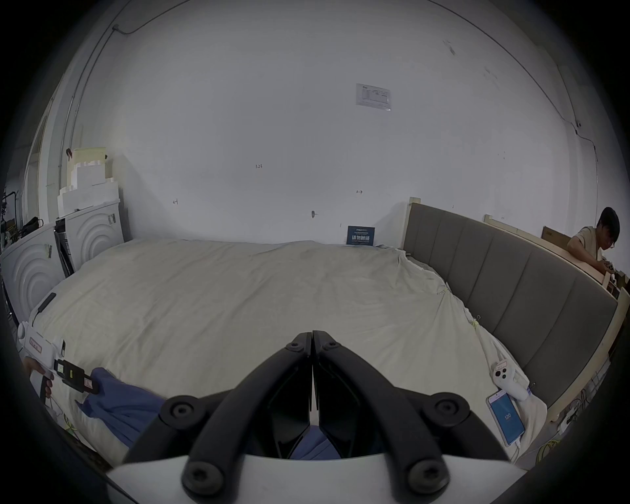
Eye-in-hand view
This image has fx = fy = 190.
Would pixel (171, 183) be more than 70 inches from the camera in this shot?
Answer:
no
Would pixel (313, 204) be more than 94 inches from the camera in this shot?
Answer:
no
Would pixel (218, 208) be more than 20 inches from the camera in this shot?
Answer:
yes
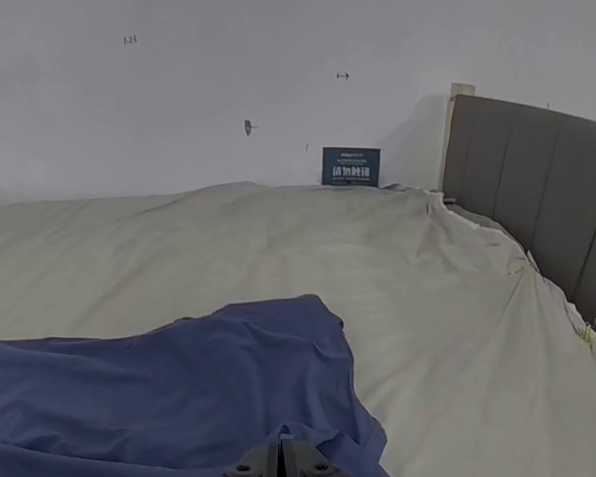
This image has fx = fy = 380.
Would pixel (138, 420) be more than 20 inches from the camera in this shot?
Answer:
no
Would pixel (205, 37) be more than 89 inches from the camera in this shot?
Answer:
no
Would pixel (81, 190) be more than 60 inches from the camera in this shot?
Answer:
no
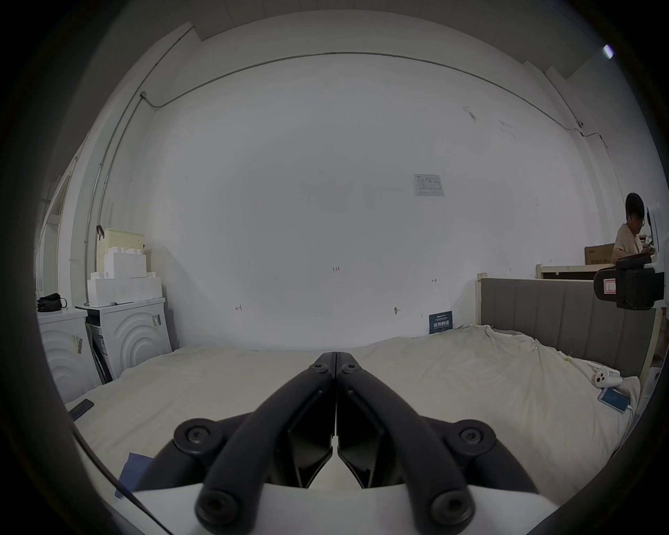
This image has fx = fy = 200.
Would pixel (477, 357) be more than 50 inches from the camera in this shot?
Answer:
no
Would pixel (187, 383) be more than 10 inches from the camera in this shot?
Answer:
yes
Would pixel (301, 240) be more than 90 inches from the camera in this shot?
Answer:
no
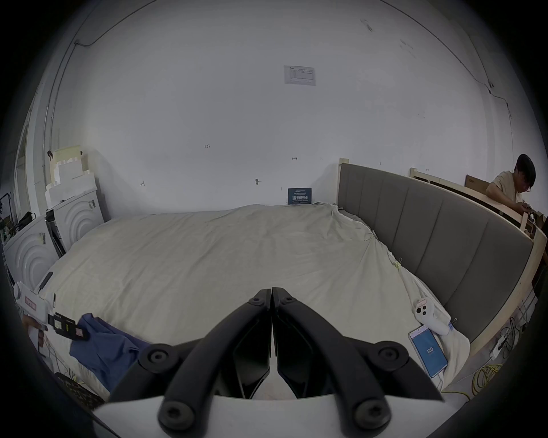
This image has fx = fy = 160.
Would pixel (196, 184) be more than 70 inches from the camera in this shot?
Answer:
no
Would pixel (158, 269) be more than 30 inches from the camera in this shot?
Answer:
no
Would pixel (324, 209) be more than 51 inches from the camera in this shot?
Answer:
no
